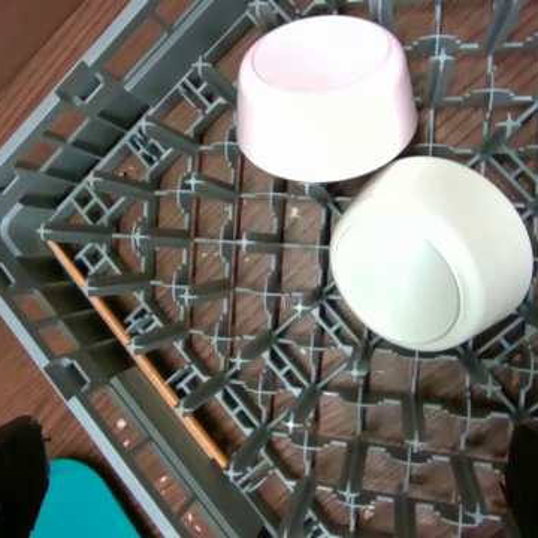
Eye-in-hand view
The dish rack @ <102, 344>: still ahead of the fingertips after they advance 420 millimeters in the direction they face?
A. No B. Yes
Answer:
A
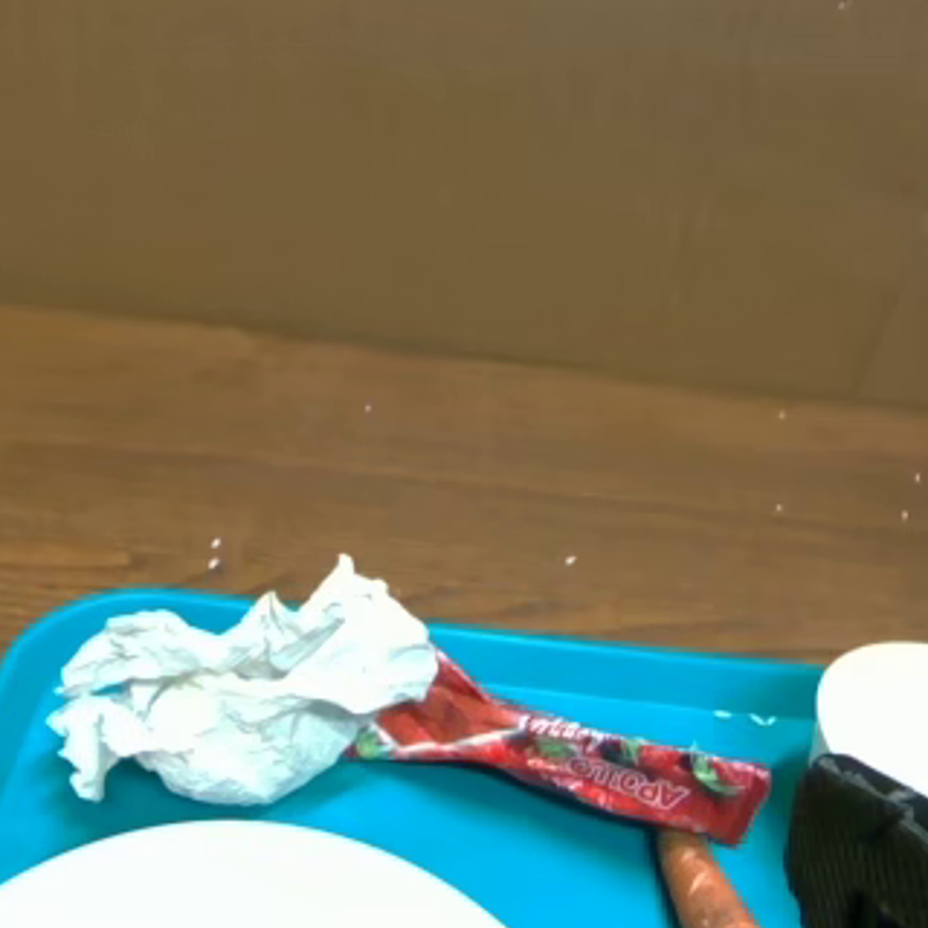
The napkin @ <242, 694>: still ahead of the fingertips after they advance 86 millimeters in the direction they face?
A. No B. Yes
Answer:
B
